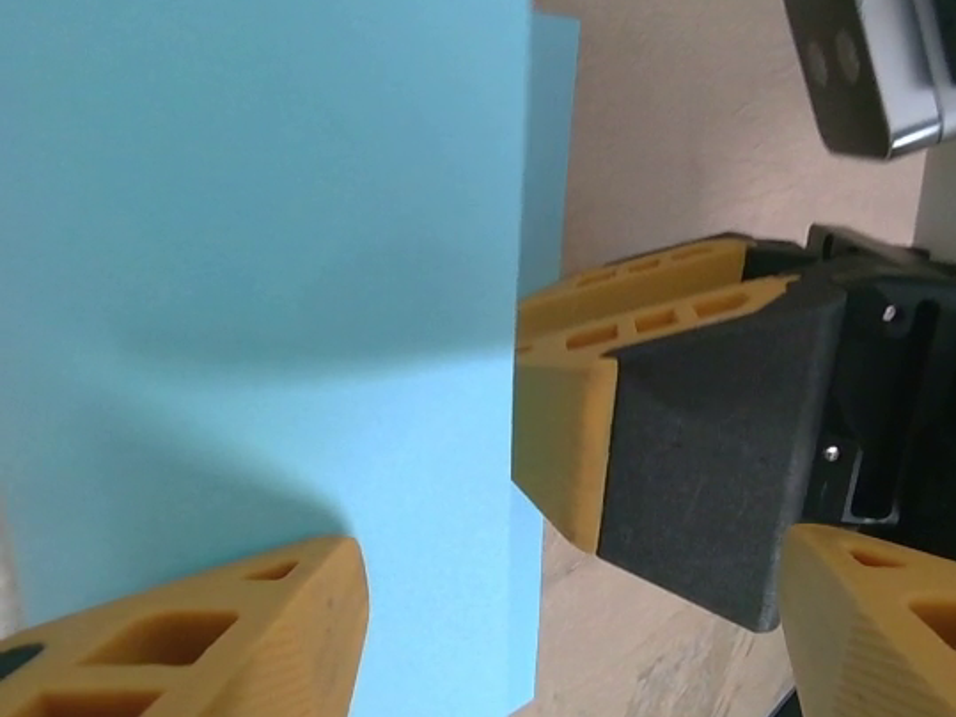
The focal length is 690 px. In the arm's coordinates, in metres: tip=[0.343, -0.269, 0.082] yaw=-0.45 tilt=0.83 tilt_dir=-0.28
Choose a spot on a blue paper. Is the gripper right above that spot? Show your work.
Blue paper: pixel (261, 114)
Where the gripper would land: (486, 508)
Gap right in the picture ~ -0.024 m
Gap up in the picture ~ 0.058 m
Picture right, in the arm's axes = (cos(yaw), sin(yaw)) = (cos(-0.45), sin(-0.45)) = (0.900, -0.435)
Picture up, in the arm's axes = (-sin(yaw), cos(yaw)) = (0.435, 0.900)
Move = gap right * picture right + gap up * picture up = -0.024 * (0.900, -0.435) + 0.058 * (0.435, 0.900) = (0.004, 0.063) m
Goal = tip + move = (0.343, -0.269) + (0.004, 0.063) = (0.347, -0.206) m
Distance to move = sqrt(0.004**2 + 0.063**2) = 0.063 m
Lined up (within 0.02 m)? 0.063 >= 0.02, so no
